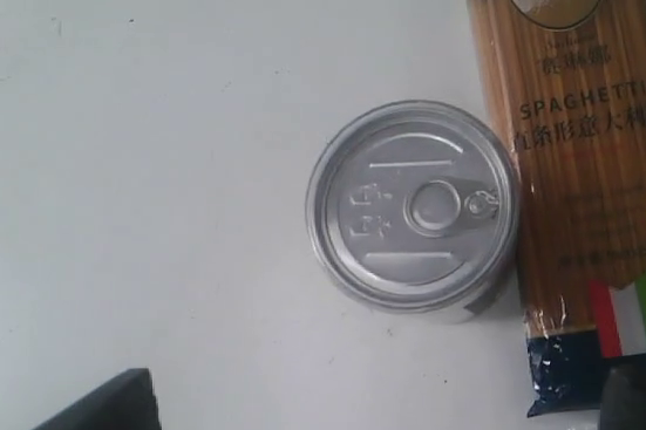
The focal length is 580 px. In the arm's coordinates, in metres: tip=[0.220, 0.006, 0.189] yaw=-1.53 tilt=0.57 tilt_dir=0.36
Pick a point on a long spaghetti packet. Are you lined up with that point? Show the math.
Long spaghetti packet: pixel (621, 287)
Spot straight below the gripper: (448, 381)
Error right in the picture: about 0.082 m
Error up in the picture: about 0.043 m
Picture right, in the arm's axes = (cos(yaw), sin(yaw)) = (cos(-1.53), sin(-1.53)) = (0.041, -0.999)
Picture up, in the arm's axes = (-sin(yaw), cos(yaw)) = (0.999, 0.041)
Move = error right * picture right + error up * picture up = 0.082 * (0.041, -0.999) + 0.043 * (0.999, 0.041) = (0.046, -0.080) m
New position = tip + move = (0.220, 0.006) + (0.046, -0.080) = (0.266, -0.074) m
Distance to move = sqrt(0.046^2 + (-0.080)^2) = 0.092 m
Lined up (within 0.02 m)? 0.092 >= 0.02, so no
